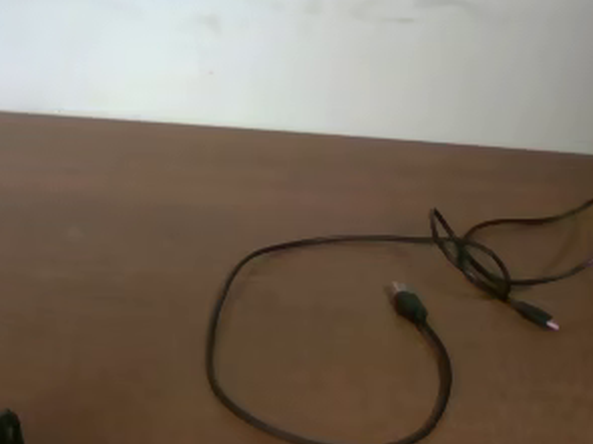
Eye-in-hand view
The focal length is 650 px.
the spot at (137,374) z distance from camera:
34.4cm
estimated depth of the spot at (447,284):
42.5cm
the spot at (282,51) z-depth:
58.9cm
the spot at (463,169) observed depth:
57.5cm
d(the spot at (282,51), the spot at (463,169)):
19.5cm
